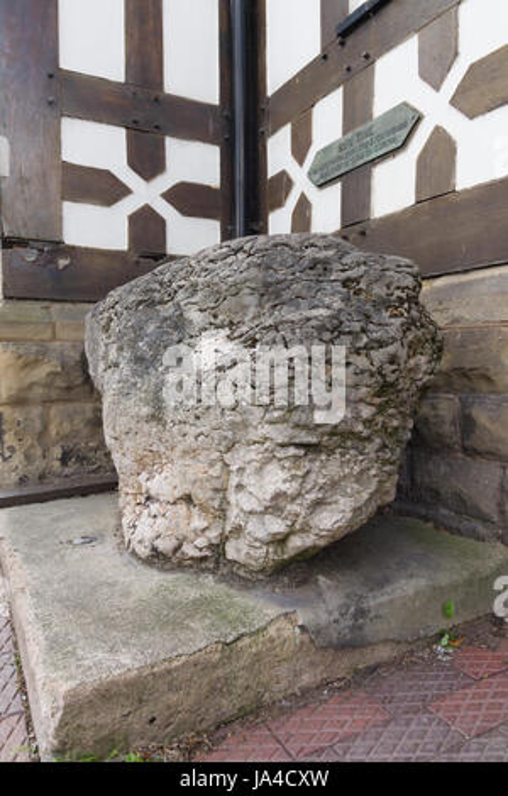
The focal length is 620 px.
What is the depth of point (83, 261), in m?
2.373
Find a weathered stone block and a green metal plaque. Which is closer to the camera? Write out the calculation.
Weathered stone block: pixel (246, 442), depth ≈ 141.3 cm
Green metal plaque: pixel (364, 144), depth ≈ 210.0 cm
Depths: 141.3 < 210.0
Closer: weathered stone block
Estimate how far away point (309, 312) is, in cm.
139.3
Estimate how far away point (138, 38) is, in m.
2.455
